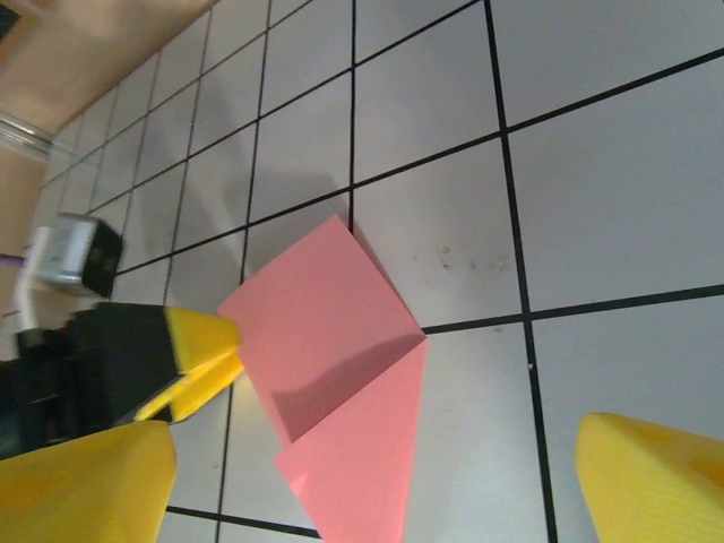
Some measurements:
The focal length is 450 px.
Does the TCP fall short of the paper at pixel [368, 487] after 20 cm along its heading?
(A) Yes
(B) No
(B)
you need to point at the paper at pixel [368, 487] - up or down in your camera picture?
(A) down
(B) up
(A)
